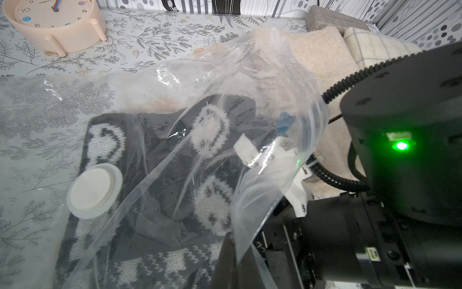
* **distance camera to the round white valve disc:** 0.19 m
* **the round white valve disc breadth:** 0.05 m
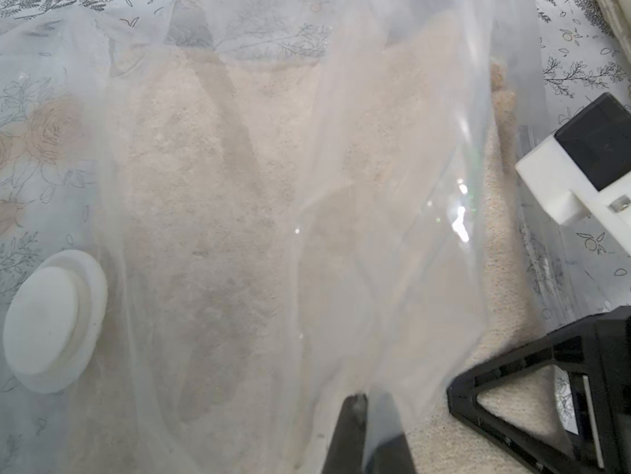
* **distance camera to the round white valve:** 0.18 m
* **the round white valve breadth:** 0.04 m
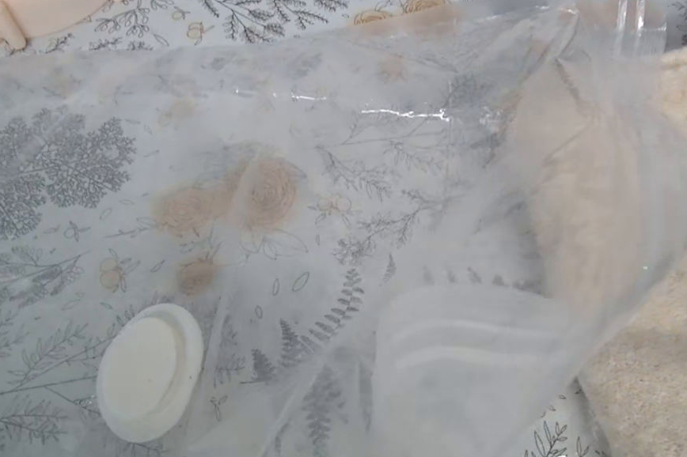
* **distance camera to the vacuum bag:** 0.33 m
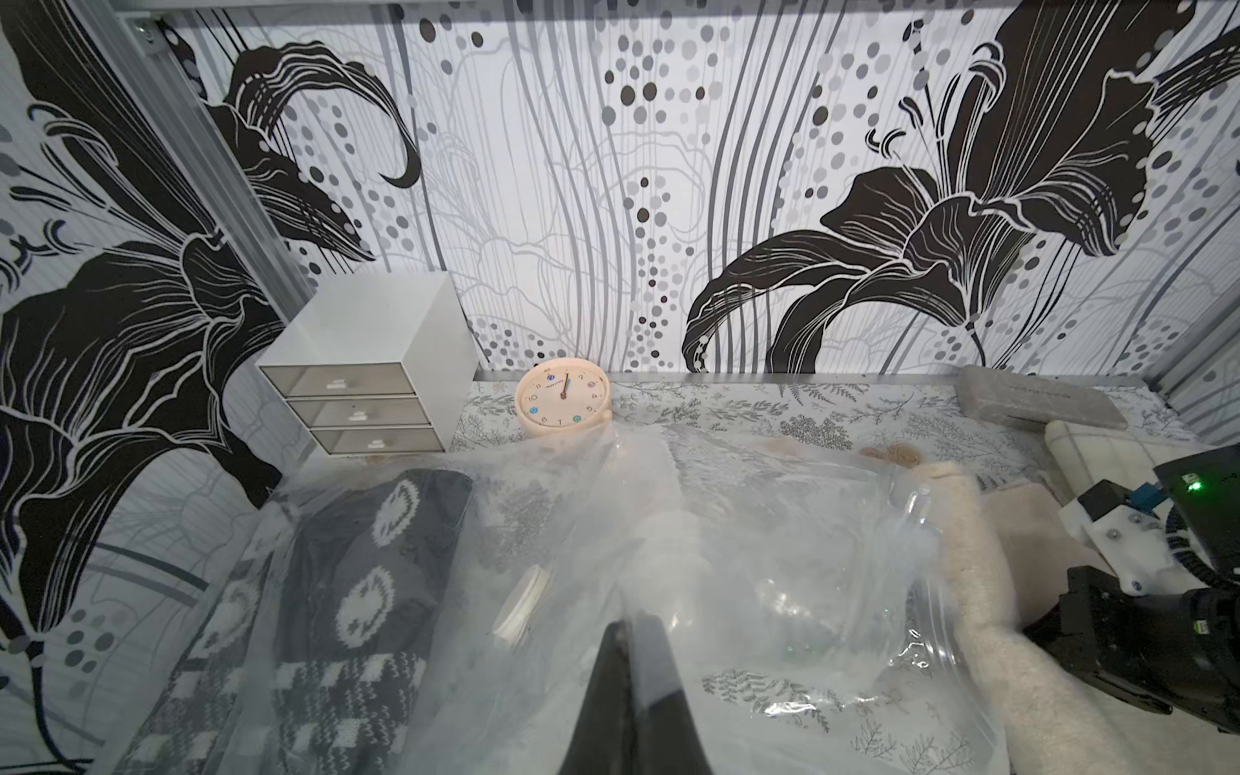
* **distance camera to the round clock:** 0.56 m
